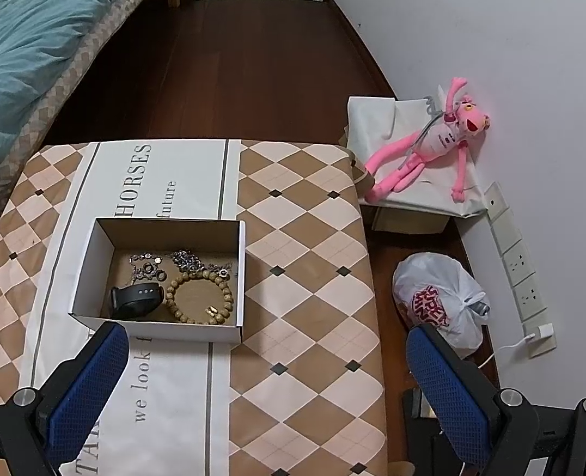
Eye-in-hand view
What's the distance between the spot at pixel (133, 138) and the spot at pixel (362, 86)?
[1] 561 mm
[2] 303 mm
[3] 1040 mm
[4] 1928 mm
[3] 1040 mm
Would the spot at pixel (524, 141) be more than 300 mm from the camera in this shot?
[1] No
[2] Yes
[2] Yes
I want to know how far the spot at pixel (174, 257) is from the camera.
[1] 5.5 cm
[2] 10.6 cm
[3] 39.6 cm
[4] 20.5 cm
[3] 39.6 cm
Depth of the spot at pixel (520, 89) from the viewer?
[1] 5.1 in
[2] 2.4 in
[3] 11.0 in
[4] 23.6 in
[4] 23.6 in
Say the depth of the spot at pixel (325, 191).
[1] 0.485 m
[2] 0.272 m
[1] 0.485 m
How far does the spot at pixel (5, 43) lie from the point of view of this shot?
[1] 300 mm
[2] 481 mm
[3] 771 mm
[2] 481 mm
